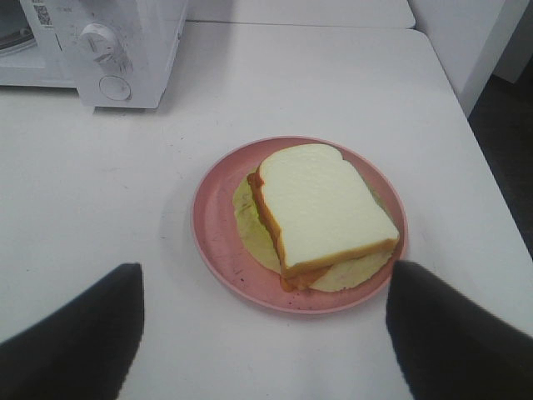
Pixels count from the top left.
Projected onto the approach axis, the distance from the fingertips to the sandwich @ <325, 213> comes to 9.4in.
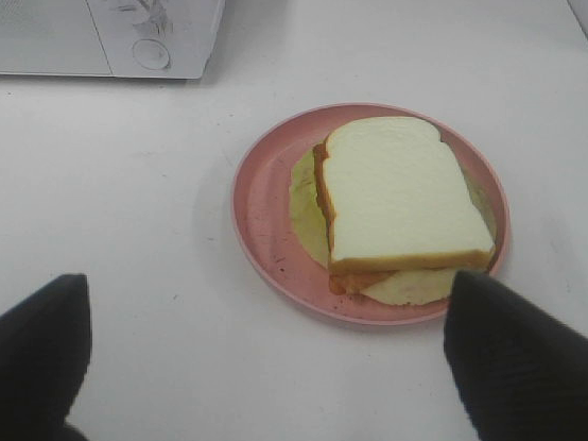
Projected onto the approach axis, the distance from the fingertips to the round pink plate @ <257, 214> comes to 11.5in.
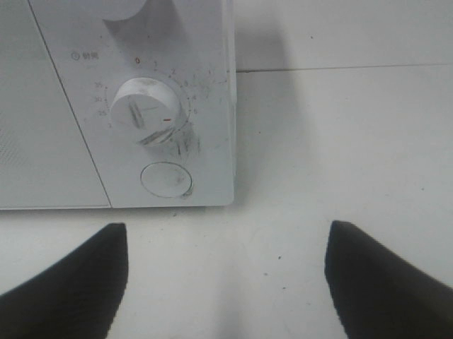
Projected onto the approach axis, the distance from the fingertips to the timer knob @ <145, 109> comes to 3.3in.
